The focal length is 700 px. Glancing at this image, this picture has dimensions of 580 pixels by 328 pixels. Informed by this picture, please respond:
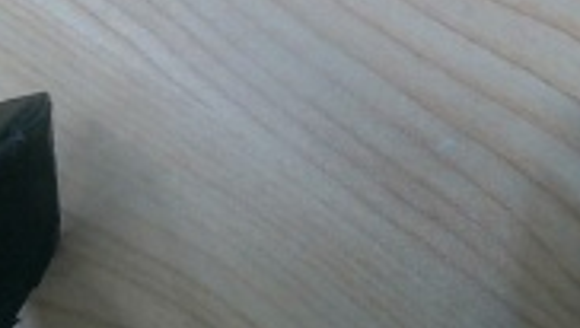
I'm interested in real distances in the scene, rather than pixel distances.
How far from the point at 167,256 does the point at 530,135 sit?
2.31 inches

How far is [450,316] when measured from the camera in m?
0.099

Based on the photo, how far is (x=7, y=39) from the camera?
0.114m

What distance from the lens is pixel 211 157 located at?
0.107 meters

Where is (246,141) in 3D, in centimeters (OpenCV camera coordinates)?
(-0.7, -0.4, 10.8)

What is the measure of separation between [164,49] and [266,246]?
1.48 inches

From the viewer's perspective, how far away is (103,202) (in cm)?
10.3

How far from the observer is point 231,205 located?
104 mm

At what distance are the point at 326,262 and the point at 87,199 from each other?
37 mm

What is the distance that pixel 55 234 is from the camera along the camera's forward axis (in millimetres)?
98

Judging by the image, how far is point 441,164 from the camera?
0.107 m

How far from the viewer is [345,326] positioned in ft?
0.320

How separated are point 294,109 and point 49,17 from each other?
45 millimetres

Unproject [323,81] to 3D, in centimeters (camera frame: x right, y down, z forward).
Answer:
(0.5, -1.4, 11.2)

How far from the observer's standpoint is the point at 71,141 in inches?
4.21

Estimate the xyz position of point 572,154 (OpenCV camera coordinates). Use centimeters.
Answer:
(4.3, -0.2, 10.9)

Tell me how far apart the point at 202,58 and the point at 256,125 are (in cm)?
1.5
